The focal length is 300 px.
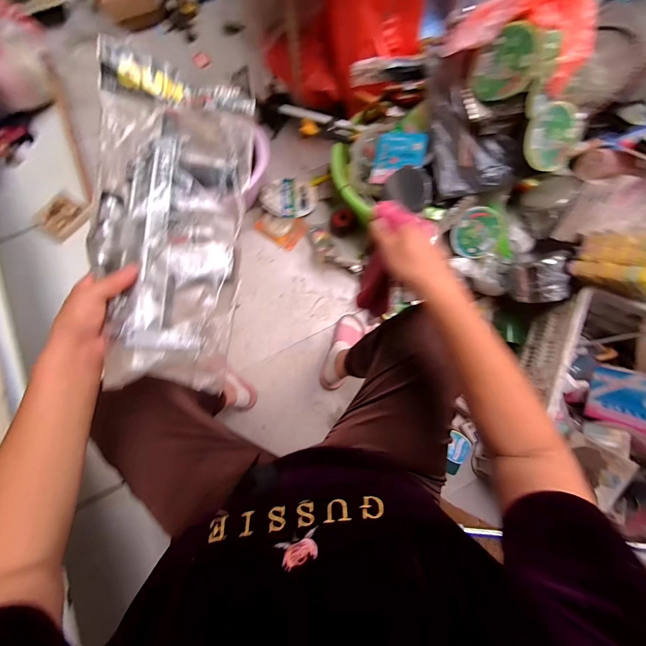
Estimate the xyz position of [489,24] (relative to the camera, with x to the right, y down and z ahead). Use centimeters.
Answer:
(35.5, -63.3, 63.5)

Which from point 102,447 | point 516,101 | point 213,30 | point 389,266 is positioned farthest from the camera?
point 213,30

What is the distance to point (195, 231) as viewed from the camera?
0.39 meters

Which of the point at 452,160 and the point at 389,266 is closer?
the point at 389,266

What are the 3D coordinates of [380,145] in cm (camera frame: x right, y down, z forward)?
(17.3, -53.6, 90.1)

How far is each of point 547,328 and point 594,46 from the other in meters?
0.64

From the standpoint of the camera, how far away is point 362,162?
0.93m

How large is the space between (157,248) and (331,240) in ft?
2.46

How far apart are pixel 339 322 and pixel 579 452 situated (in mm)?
661

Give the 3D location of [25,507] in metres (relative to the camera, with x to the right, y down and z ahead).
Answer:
(-0.276, 0.171, 0.277)

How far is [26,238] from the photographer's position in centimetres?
95.8

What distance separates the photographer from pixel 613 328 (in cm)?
81.1

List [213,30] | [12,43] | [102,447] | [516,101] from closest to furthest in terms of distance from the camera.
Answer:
[102,447]
[516,101]
[12,43]
[213,30]

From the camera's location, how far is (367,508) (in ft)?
0.91

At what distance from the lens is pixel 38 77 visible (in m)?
1.12

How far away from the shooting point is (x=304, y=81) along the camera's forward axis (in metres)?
1.00

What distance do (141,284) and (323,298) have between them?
28.06 inches

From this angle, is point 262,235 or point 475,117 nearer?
point 475,117

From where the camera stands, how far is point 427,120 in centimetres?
81.4

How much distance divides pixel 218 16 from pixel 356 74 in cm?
110.0

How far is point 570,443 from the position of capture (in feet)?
2.16

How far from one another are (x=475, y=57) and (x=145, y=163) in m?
0.77

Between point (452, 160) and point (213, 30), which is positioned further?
point (213, 30)
